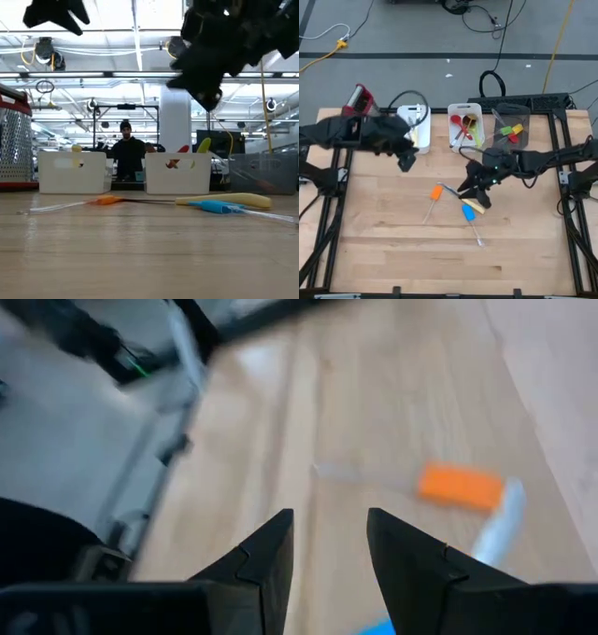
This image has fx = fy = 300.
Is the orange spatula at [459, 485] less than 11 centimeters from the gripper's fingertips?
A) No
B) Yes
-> A) No
